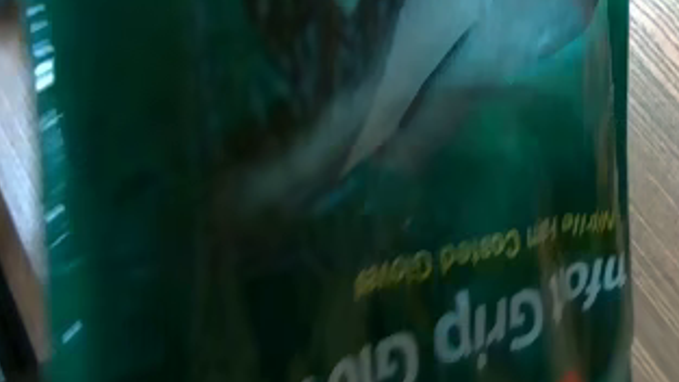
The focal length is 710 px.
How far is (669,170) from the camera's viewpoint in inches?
11.39

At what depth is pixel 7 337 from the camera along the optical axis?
0.425 metres

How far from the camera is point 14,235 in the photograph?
456 mm

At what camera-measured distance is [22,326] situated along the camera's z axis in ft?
1.457

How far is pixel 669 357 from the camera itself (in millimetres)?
281

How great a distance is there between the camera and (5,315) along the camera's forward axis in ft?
1.434

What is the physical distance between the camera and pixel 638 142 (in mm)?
297

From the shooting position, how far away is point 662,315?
0.284 metres

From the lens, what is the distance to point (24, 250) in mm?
450
